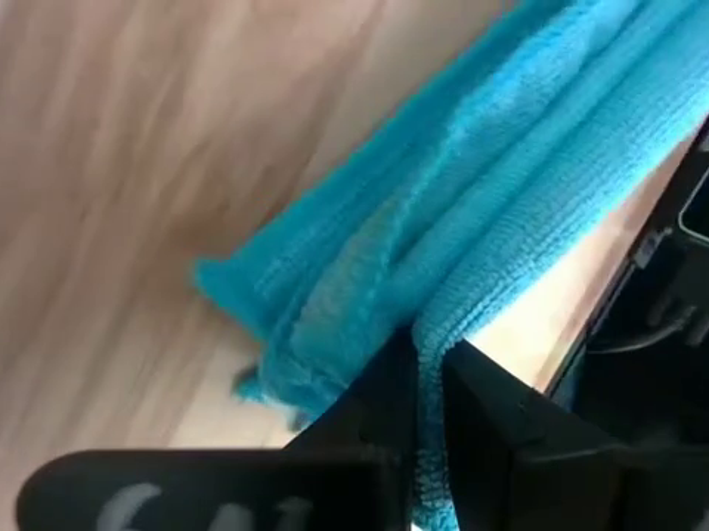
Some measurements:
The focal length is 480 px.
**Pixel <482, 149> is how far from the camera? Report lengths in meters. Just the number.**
0.110

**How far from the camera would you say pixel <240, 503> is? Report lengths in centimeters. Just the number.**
3.6

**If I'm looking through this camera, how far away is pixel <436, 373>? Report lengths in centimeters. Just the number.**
9.3

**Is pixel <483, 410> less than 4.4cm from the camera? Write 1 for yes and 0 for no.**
0

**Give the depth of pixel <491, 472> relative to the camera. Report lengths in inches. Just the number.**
2.5

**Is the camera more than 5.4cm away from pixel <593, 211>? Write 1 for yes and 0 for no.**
1

